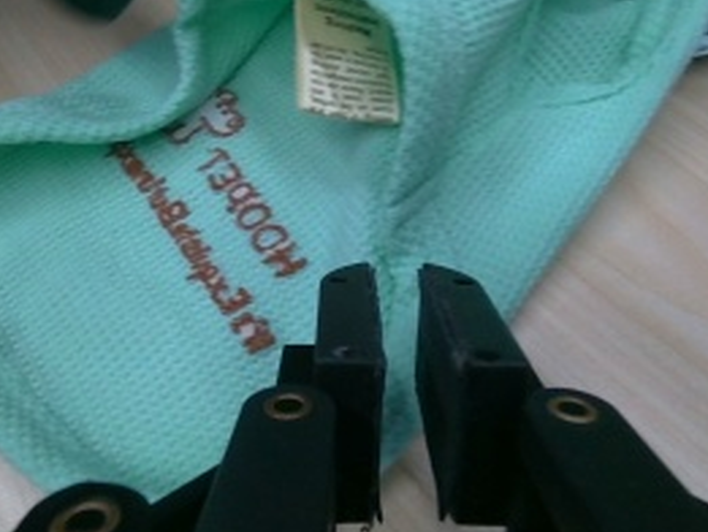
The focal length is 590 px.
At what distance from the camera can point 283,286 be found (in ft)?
0.428

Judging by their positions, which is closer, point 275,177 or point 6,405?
point 6,405

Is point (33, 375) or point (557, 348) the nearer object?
point (33, 375)

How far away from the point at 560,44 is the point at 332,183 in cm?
7.9

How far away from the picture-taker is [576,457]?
0.061 m

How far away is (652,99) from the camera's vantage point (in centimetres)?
15.9

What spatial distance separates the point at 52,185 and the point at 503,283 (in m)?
0.116

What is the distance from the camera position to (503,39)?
0.480 ft

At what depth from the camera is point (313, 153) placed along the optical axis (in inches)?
6.28

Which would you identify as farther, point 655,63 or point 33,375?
point 655,63

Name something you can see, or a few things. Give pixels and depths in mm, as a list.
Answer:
- pale label (345, 50): 135 mm

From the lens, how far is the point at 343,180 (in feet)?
0.497

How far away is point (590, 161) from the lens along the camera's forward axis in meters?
0.150

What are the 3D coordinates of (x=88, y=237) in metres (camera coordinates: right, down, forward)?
(-0.065, -0.007, 0.142)

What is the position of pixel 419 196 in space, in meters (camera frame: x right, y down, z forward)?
(0.016, -0.017, 0.143)

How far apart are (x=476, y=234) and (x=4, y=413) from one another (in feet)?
0.345

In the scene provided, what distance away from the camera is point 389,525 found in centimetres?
11.8

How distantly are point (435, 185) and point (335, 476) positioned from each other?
0.321 feet
